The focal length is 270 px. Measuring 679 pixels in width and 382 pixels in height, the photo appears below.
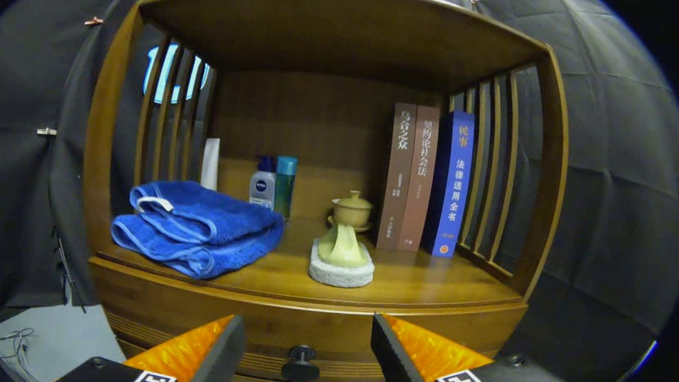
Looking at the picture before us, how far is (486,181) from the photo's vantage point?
396 mm

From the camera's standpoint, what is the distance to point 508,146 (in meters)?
0.34

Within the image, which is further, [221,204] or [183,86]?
[183,86]

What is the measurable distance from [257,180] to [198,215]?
0.25m

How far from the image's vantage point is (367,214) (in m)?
0.48

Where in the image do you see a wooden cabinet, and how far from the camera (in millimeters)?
(321, 316), 222 millimeters

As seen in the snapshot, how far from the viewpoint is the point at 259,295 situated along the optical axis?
228 millimetres

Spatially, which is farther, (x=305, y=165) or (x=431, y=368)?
(x=305, y=165)

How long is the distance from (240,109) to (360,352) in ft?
1.82

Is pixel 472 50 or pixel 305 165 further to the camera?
pixel 305 165

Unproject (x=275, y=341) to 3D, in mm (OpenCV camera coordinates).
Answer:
(-60, 170, 221)

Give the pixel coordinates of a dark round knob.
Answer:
(300, 356)

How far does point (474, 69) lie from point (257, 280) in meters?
0.50

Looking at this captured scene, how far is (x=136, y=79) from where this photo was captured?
2.459ft

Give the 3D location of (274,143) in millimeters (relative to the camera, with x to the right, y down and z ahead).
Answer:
(-135, -118, 552)

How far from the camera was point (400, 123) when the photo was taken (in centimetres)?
40.7

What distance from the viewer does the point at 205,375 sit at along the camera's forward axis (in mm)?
65

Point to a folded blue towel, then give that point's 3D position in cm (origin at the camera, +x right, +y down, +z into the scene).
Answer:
(194, 229), at (-15.4, 4.6, 25.6)

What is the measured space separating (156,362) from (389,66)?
56.1cm

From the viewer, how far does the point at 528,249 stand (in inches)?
10.55

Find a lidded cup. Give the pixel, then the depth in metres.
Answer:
(351, 210), 0.475 metres

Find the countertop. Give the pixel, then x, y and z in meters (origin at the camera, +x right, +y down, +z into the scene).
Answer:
(421, 280), at (0.104, 0.123, 0.303)
